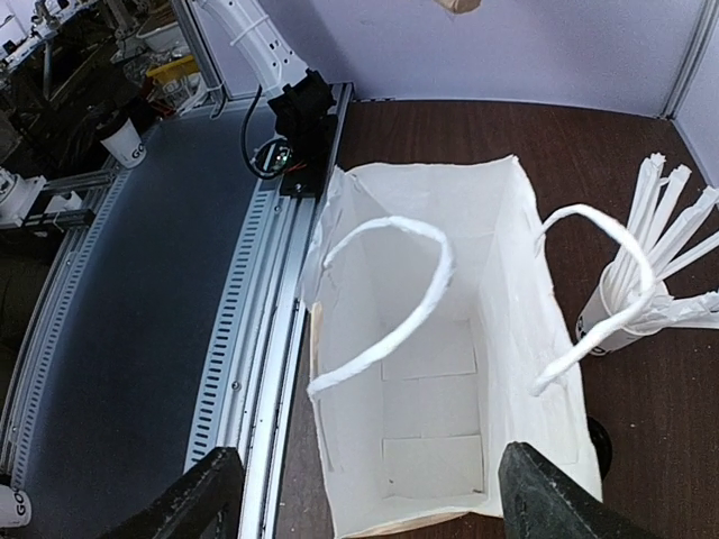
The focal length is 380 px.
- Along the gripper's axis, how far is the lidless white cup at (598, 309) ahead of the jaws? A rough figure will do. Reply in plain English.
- Roughly 234mm.
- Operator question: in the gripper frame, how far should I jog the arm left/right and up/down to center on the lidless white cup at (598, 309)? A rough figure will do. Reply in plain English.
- It's 238mm to the right and 90mm down.
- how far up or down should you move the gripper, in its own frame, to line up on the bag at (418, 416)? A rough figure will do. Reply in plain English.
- It's 227mm down in the gripper's frame.
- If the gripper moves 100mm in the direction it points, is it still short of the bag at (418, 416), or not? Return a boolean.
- true
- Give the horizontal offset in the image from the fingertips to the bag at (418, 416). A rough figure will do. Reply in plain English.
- It comes to 57mm to the right.
